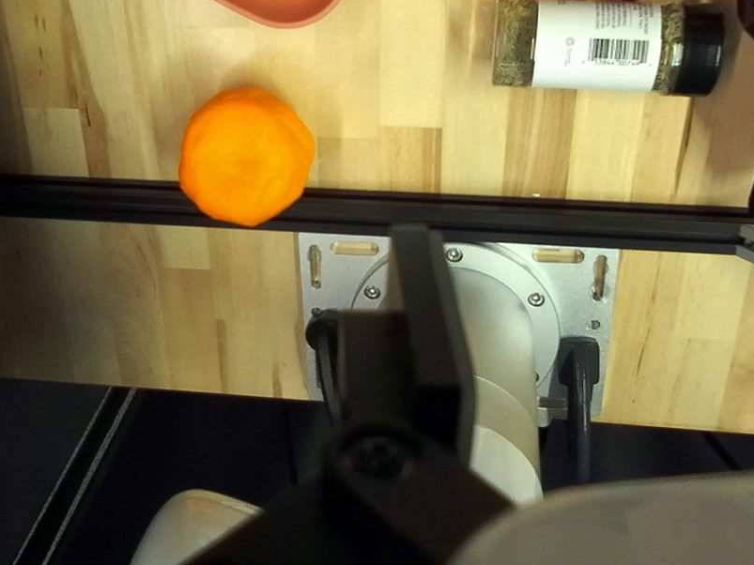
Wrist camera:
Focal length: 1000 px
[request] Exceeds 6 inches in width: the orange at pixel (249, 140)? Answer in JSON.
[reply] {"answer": false}
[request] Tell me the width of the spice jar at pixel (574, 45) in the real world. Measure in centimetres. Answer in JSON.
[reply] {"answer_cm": 4.1}
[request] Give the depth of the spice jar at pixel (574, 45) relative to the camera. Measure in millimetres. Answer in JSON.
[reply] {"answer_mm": 473}
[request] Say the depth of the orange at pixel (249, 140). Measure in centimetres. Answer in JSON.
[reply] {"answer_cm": 51.7}
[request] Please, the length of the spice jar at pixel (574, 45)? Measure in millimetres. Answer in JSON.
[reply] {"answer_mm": 106}
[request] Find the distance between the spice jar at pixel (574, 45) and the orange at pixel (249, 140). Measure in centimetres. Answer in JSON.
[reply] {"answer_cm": 16.8}
